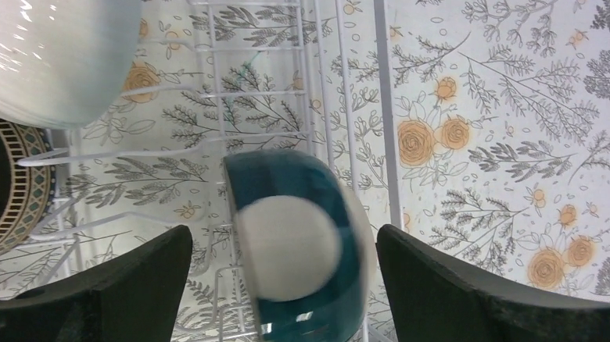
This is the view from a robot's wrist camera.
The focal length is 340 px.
Question: How much more must the gripper move forward for its fingers to be level with the white bowl at column 44, row 51?
Answer: 5.1 centimetres.

Question: How far is the rack at column 212, row 148 from where the fingertips are?
Answer: 12.9 centimetres.

Question: Is the white bowl at column 44, row 51 on the left or right of the gripper as seen in the photo?
Answer: Left.

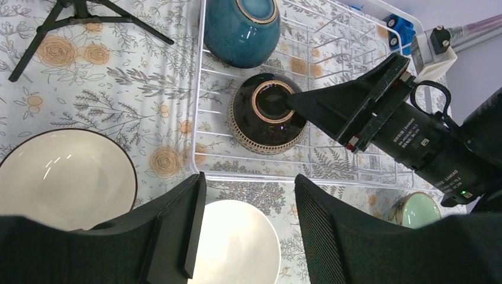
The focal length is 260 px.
Question: How much more must the gripper move forward for its fingers to be level with the white bowl at column 68, row 186?
Answer: 6.3 centimetres.

Question: How far is the teal bowl at column 243, row 21 from where the fingertips are?
Answer: 24.3 centimetres.

Question: Is the white bowl at column 68, row 186 on the left or right of the gripper as seen in the photo?
Answer: Left.

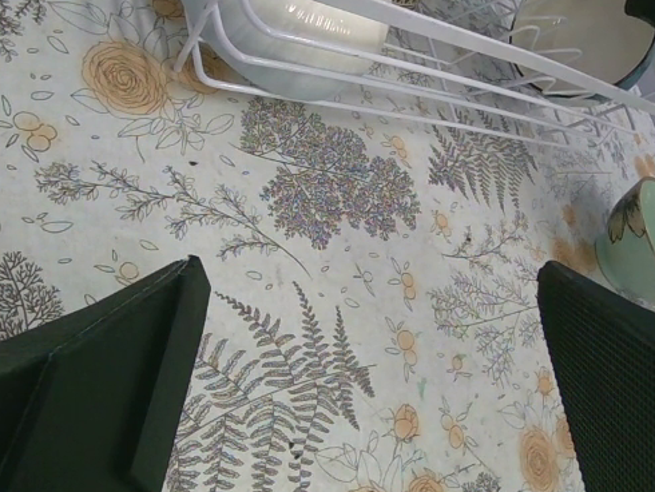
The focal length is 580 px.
Question: How much more must the gripper move forward for its fingers to be level with the dish rack at column 441, row 98?
Answer: 24.6 centimetres.

Question: How far is the mint green bowl at column 650, row 249 from where the fingertips are?
Answer: 38.0 centimetres.

Question: Is the dish rack at column 441, row 98 on the left or right of the gripper as seen in the photo?
Answer: Right.

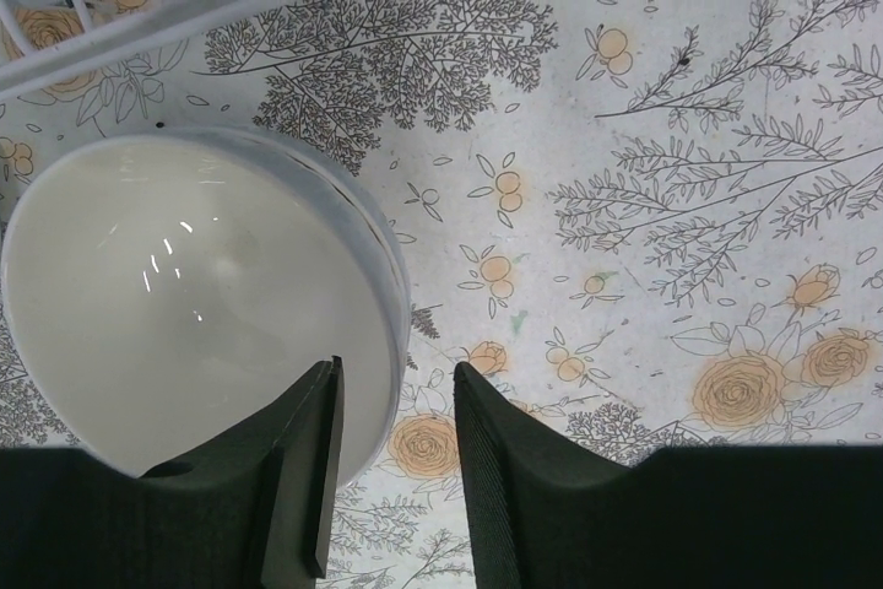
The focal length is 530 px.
Question: How much more must the gripper move forward for its fingers to be level with the white bowl at column 204, row 270?
Answer: 5.1 centimetres.

Question: Is the white bowl at column 204, row 270 on the left or right of the gripper as seen in the photo?
Answer: Left.

